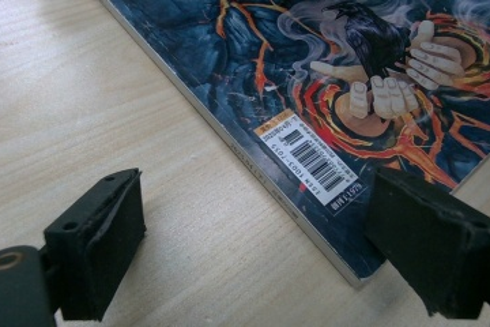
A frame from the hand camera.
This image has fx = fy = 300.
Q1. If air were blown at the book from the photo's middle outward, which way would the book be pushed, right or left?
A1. Right

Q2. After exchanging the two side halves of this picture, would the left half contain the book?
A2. Yes

